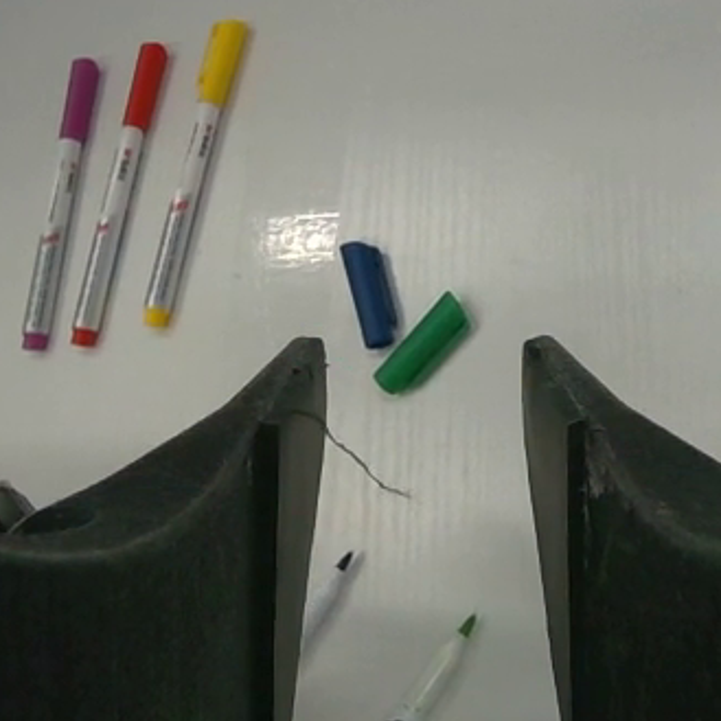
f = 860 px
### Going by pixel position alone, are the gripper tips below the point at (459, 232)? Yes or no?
yes

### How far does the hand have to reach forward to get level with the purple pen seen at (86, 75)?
roughly 24.8 cm

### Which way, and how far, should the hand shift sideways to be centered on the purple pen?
left by 16.3 cm

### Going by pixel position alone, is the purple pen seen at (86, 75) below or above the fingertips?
above

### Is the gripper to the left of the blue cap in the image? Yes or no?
no

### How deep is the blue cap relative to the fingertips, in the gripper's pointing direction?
roughly 12.3 cm

